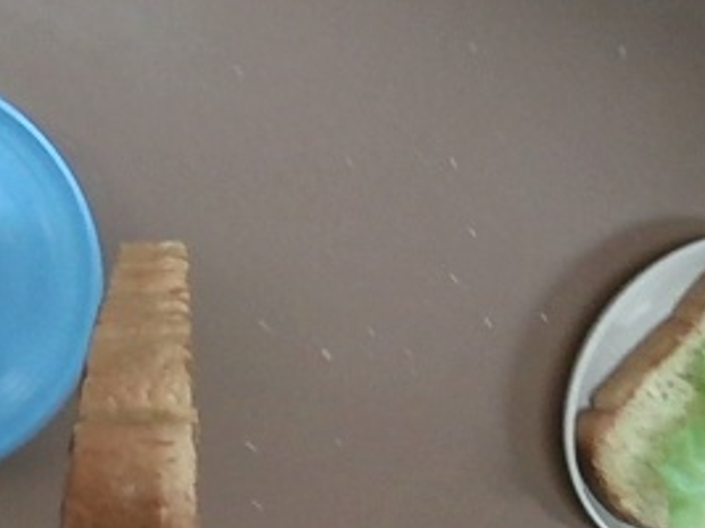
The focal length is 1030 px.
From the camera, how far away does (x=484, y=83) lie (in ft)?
1.796

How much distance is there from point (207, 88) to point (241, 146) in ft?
0.109

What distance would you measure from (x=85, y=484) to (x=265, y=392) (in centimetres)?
39.9

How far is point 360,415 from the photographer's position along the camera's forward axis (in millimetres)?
560

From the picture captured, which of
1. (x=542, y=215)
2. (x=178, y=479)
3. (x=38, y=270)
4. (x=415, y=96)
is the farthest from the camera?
(x=542, y=215)

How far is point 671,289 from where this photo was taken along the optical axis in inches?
23.96

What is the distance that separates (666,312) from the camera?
2.006ft

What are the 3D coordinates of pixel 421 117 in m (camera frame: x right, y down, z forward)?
(0.033, -0.074, 0.538)

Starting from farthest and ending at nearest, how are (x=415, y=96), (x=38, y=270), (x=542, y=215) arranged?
(x=542, y=215)
(x=415, y=96)
(x=38, y=270)

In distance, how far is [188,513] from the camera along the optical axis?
143mm

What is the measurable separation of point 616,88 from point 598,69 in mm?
16

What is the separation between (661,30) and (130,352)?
47.2cm

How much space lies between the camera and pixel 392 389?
56.5cm

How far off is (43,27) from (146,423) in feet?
1.158

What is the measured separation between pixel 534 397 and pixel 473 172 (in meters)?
0.137

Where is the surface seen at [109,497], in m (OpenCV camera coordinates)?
(-0.034, 0.033, 0.138)

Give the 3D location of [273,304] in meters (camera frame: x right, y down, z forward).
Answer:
(-0.042, 0.021, 0.529)

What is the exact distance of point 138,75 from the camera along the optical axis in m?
0.480

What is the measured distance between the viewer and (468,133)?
0.550m

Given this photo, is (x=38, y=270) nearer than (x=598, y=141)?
Yes

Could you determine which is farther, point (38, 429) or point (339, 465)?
point (339, 465)

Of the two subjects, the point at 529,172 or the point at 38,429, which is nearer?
the point at 38,429

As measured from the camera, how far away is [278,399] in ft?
1.775
